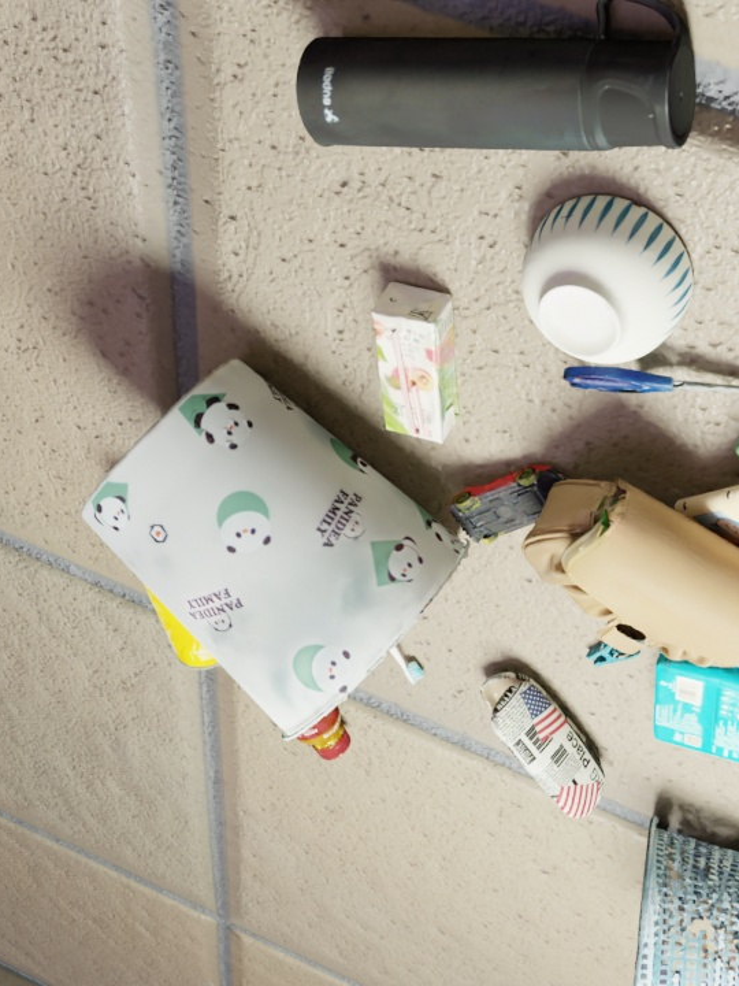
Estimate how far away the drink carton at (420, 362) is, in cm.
96.7
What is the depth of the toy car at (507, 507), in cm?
103.8
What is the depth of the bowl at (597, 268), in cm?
84.2
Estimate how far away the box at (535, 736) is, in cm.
122.1
